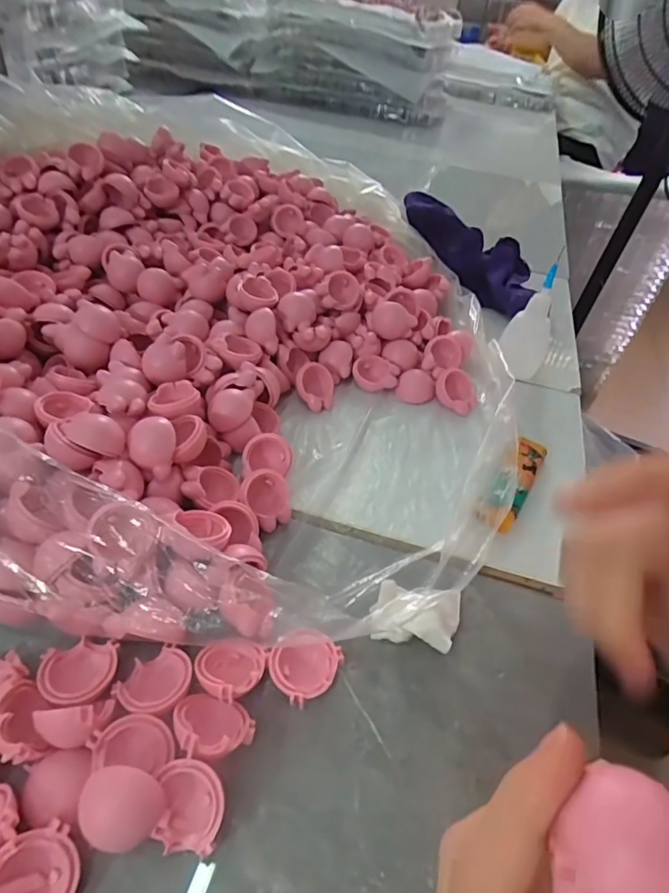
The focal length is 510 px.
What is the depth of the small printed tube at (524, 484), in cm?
32.2
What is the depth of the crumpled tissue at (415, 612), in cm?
25.5
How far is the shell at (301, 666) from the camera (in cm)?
23.1
